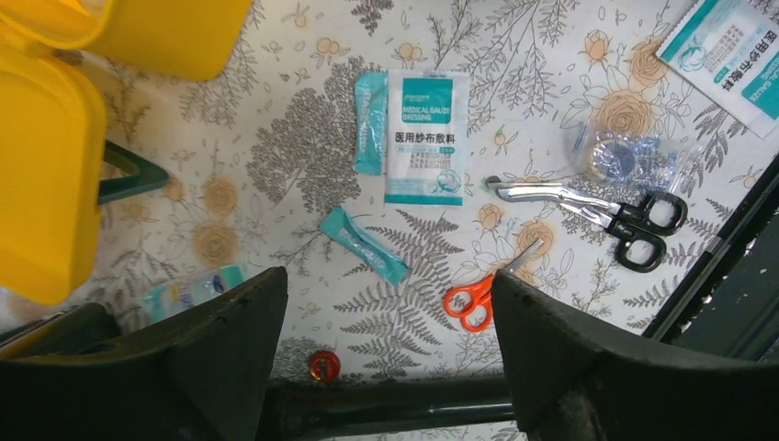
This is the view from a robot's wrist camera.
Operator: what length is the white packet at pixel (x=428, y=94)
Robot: 0.097 m
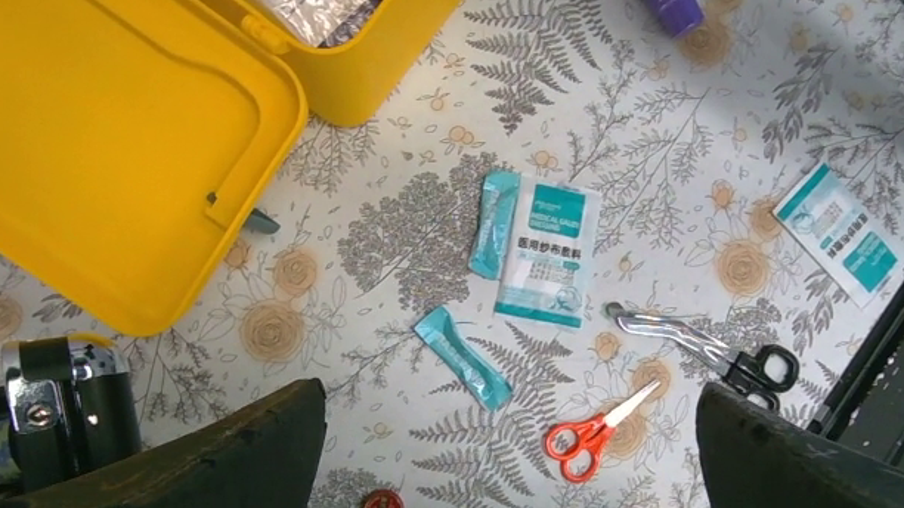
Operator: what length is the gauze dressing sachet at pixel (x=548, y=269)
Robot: 0.091 m
